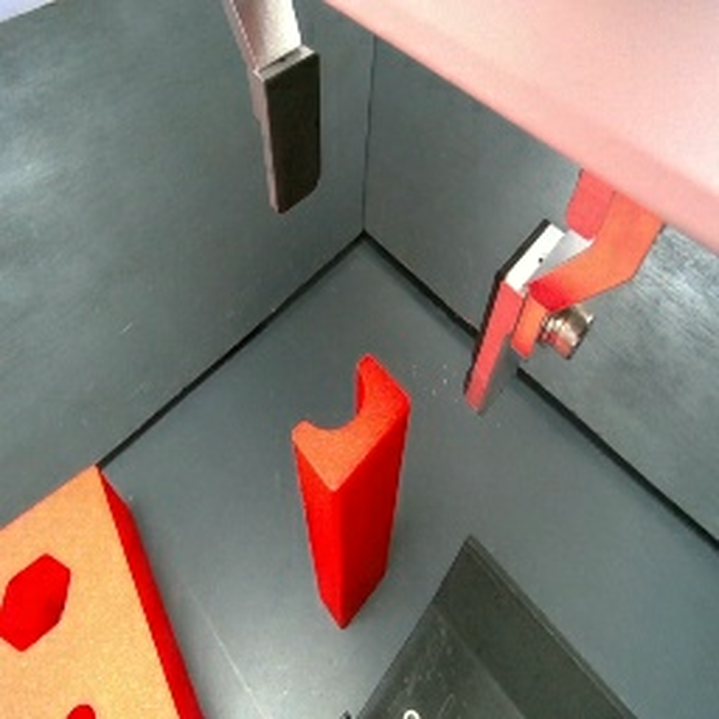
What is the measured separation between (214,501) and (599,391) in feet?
0.894

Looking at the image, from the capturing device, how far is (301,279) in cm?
38.3

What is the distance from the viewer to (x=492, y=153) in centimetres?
33.7

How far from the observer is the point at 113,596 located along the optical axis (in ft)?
0.728

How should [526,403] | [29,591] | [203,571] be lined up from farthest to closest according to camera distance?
[526,403] → [203,571] → [29,591]

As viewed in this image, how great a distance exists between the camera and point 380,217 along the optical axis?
40.4 cm

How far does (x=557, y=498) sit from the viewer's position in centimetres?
29.6

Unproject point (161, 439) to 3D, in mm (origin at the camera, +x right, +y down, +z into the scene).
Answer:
(-138, 42, 320)

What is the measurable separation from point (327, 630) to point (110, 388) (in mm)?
193

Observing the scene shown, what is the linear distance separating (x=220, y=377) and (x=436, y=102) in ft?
0.802

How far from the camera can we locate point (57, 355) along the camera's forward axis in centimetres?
29.0

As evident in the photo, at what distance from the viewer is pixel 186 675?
0.802 feet

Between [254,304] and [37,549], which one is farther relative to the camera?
[254,304]

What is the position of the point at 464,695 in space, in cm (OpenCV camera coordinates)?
(6.2, 13.6, 23.8)

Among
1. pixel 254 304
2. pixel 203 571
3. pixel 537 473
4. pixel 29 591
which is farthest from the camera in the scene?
pixel 254 304

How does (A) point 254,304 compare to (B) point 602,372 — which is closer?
(B) point 602,372

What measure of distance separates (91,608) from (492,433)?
260mm

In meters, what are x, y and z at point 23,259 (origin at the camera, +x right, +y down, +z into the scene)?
(-0.209, -0.049, 0.278)

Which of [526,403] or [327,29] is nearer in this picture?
[526,403]

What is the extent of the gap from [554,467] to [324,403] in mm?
168

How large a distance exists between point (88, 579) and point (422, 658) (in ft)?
0.599

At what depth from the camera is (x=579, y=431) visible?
0.319 m

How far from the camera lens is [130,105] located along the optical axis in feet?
0.995
